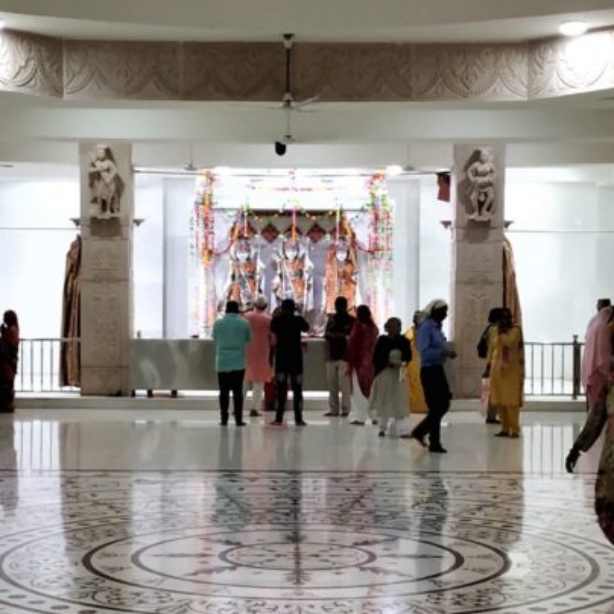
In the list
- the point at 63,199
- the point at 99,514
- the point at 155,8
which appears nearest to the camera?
the point at 99,514

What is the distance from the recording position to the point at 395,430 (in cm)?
1218

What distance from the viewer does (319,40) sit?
9.89 meters

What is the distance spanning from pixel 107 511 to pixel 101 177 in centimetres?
757

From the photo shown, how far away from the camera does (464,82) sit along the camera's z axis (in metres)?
10.1

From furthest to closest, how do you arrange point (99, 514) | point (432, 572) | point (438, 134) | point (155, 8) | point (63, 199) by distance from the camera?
point (63, 199), point (438, 134), point (155, 8), point (99, 514), point (432, 572)

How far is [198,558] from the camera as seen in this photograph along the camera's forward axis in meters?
6.42

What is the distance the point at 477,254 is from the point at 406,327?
3.98 m

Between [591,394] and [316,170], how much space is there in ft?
24.3

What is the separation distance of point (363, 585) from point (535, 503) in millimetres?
2644

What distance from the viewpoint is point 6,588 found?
18.8 feet

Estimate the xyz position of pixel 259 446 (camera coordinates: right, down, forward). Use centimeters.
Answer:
(-43, 124, 1122)

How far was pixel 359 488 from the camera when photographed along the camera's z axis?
8.73 m

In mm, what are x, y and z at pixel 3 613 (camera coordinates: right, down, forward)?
(-1279, 1289, 5325)

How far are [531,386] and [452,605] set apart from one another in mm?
13287

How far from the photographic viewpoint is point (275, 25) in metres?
9.30

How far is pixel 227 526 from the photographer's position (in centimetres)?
728

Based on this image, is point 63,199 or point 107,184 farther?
point 63,199

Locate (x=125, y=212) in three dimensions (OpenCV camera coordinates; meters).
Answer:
(-2.17, -1.13, 14.84)

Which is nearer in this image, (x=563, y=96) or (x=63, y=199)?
(x=563, y=96)

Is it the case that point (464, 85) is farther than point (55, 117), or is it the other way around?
point (55, 117)

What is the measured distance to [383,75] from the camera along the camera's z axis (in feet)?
33.2

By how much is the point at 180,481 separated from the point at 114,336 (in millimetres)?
6197
